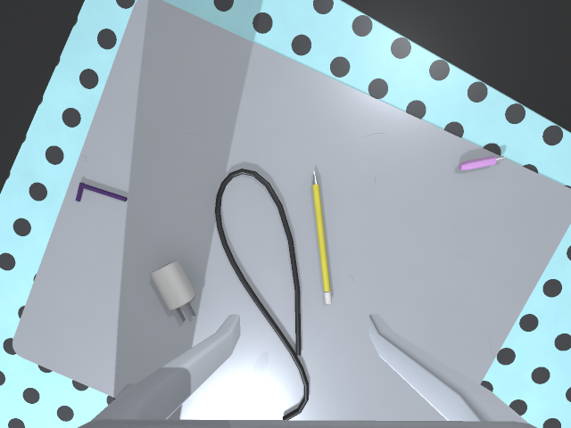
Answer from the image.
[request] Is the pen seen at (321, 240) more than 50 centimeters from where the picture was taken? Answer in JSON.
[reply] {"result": false}
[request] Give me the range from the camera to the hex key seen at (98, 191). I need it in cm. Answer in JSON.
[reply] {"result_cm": 34}
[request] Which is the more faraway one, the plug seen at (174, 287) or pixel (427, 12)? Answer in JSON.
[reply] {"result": "pixel (427, 12)"}
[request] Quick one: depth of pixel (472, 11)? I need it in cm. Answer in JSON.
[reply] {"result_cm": 115}
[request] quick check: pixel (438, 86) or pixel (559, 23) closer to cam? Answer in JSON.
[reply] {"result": "pixel (438, 86)"}
